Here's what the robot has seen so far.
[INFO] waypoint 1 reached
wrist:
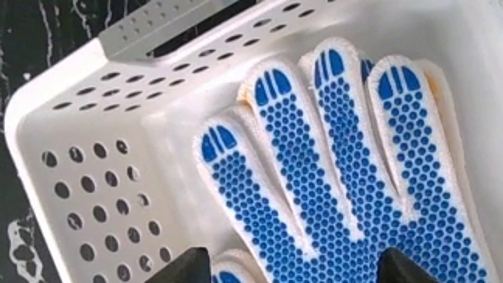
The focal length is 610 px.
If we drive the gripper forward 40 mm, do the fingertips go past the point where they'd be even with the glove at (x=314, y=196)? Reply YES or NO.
NO.
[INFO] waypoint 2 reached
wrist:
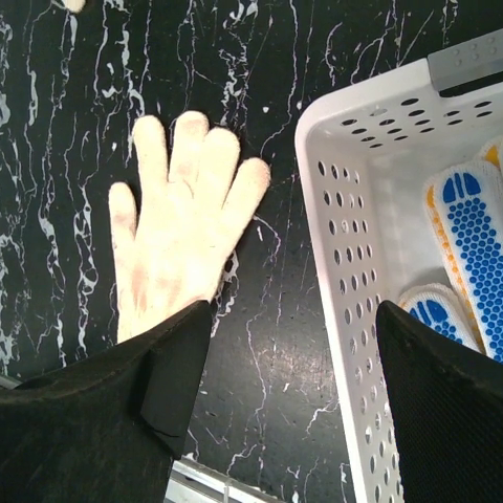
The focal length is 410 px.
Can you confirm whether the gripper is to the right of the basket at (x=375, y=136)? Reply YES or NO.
NO.
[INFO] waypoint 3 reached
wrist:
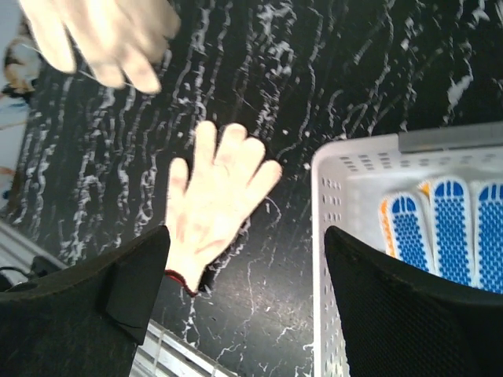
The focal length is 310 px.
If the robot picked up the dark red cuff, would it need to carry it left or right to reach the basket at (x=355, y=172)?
Right.
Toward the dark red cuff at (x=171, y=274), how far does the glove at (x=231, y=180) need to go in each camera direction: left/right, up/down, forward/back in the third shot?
Left by 81 mm / down by 122 mm / forward by 30 mm.
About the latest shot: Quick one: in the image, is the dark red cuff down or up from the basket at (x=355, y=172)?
Down.
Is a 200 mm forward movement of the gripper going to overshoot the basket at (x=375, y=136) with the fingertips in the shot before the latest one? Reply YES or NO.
YES.
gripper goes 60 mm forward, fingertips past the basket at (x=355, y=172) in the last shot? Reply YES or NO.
NO.
